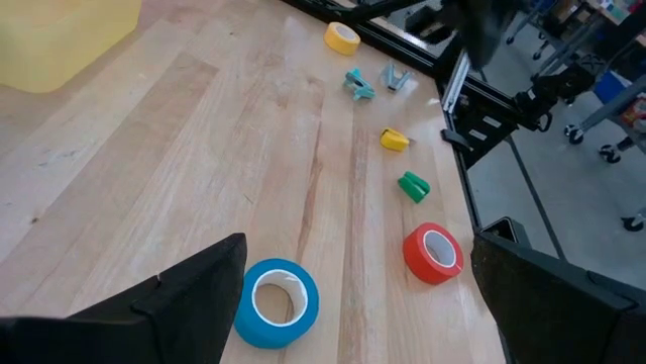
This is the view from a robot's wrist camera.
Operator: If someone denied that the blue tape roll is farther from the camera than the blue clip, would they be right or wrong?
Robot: right
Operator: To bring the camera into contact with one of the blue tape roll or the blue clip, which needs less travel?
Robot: the blue tape roll
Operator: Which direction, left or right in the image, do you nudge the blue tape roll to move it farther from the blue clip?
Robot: left
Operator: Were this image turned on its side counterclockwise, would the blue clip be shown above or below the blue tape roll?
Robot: above
